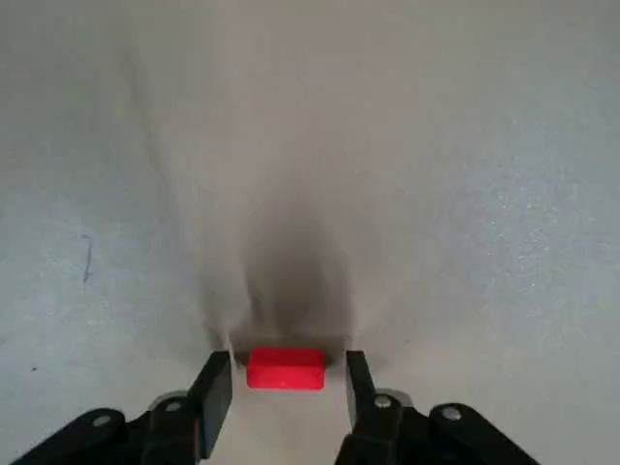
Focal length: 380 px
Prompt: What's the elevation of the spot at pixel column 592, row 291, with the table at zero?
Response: 0 millimeters.

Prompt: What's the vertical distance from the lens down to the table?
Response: 141 millimeters.

